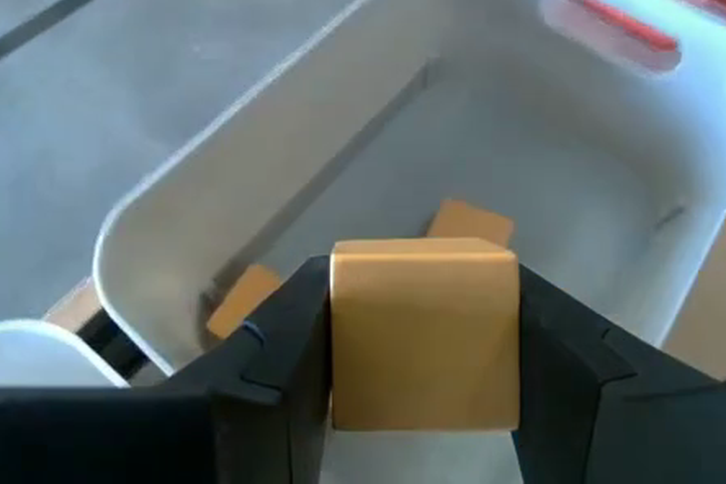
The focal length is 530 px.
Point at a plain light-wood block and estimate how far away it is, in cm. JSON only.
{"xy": [424, 290], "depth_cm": 8.2}
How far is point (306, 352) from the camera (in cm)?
7.2
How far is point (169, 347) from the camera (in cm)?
14.3
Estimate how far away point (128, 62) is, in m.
1.443
